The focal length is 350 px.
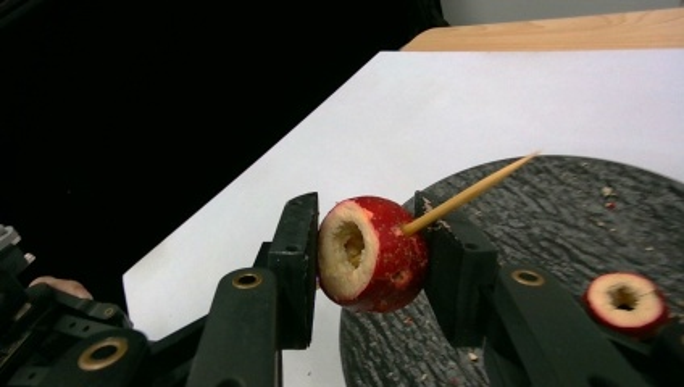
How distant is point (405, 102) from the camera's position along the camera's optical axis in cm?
41.6

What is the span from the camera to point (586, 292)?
165 millimetres

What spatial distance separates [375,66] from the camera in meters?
0.530

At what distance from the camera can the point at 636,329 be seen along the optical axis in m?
0.146

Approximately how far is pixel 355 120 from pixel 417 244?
14.89 inches

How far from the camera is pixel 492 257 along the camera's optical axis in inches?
2.76

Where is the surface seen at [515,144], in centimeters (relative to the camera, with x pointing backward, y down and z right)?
(-28.6, -4.0, 14.3)

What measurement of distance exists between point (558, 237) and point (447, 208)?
0.522ft

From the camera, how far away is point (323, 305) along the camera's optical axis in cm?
27.3

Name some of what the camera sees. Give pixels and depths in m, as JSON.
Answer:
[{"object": "cored red fruit", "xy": [371, 255], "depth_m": 0.081}]

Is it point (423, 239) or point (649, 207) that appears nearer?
point (423, 239)

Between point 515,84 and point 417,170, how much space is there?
0.129 meters

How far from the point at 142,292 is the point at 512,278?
1.494 feet

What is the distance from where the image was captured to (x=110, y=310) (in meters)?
0.240

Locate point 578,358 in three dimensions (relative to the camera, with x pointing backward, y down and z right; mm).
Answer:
(-47, 22, 32)

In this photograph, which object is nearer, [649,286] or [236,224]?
[649,286]

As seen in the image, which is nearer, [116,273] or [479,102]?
[479,102]

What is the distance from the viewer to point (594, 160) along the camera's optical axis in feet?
0.700
